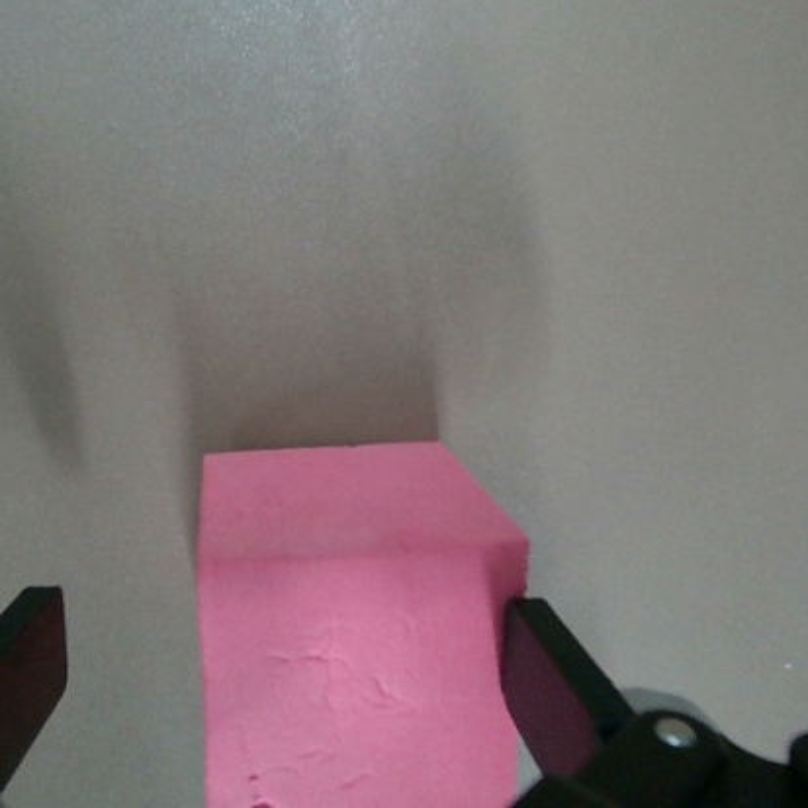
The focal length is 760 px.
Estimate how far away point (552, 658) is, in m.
0.12
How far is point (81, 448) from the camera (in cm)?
19.0
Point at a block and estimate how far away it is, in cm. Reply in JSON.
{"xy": [360, 568], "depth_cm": 13.5}
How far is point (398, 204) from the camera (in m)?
0.18
